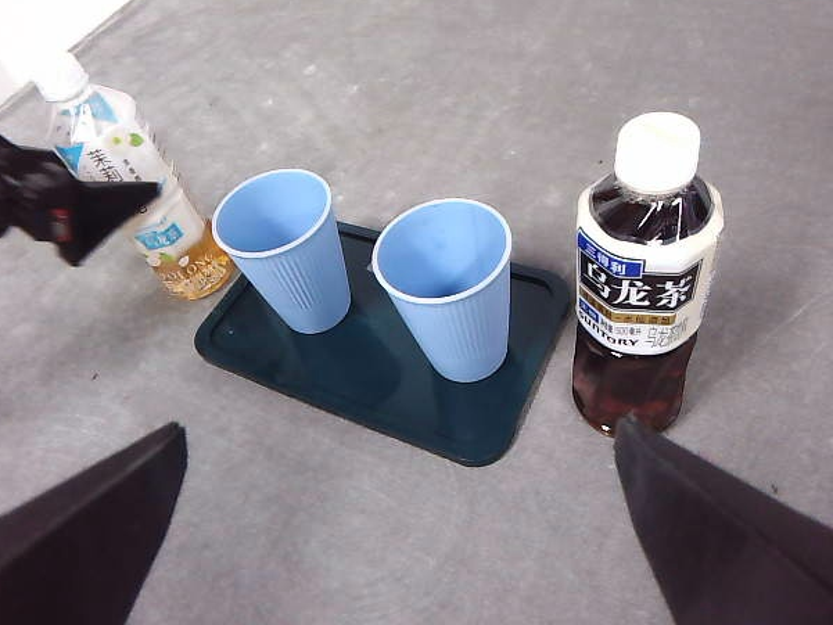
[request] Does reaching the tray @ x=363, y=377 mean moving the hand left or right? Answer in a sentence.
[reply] With respect to the fingers, the tray @ x=363, y=377 is located on the left.
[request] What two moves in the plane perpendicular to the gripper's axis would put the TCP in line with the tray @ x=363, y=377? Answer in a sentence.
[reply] The sideways and vertical offset from the gripper's axis to the tray @ x=363, y=377 is 1.0 inches left and 5.8 inches down.
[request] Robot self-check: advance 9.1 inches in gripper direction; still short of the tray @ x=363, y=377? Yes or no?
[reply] Yes
